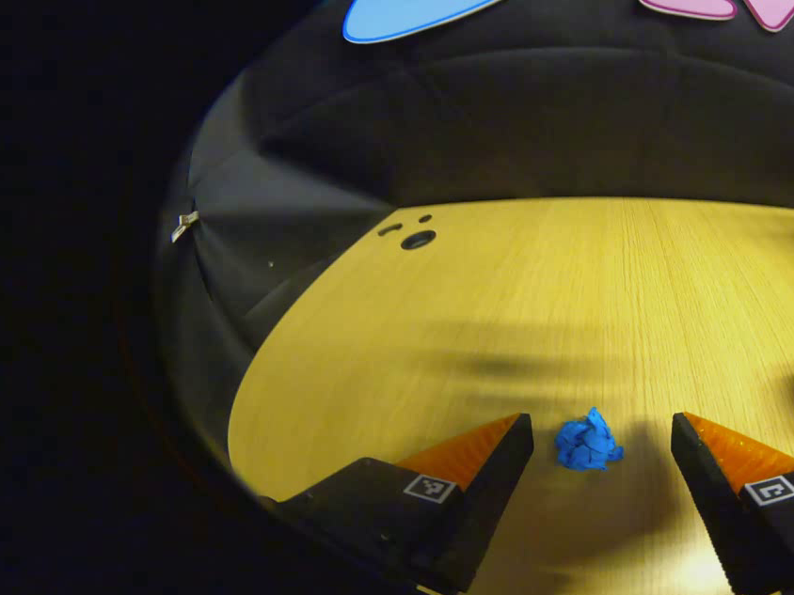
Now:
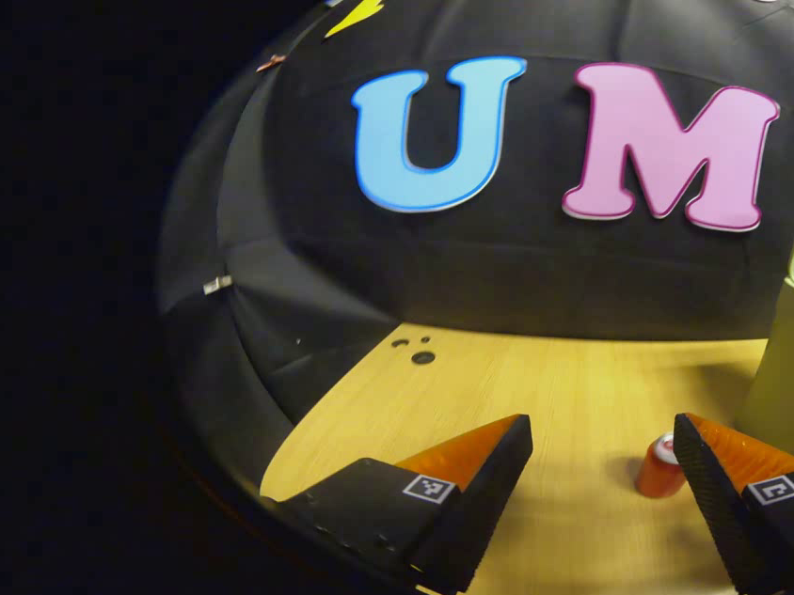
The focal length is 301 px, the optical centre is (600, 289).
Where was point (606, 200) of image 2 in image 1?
[698, 0]
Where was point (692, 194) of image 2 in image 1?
out of view
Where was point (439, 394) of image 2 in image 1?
[439, 280]
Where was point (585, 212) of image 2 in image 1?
[670, 8]
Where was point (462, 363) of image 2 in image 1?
[475, 237]
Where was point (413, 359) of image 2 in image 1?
[405, 244]
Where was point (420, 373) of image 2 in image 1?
[412, 258]
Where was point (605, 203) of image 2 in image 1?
[697, 2]
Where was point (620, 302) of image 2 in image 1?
[718, 137]
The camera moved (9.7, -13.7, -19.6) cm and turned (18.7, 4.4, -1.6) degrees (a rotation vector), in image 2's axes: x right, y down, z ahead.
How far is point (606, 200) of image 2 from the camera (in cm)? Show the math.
Match in image 1: (698, 0)
Lens distortion: too large to triangulate
Depth by eye ≈ 48.5 cm
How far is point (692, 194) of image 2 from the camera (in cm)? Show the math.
Match in image 1: out of view, so can't triangulate
Depth by eye ≈ 48.1 cm
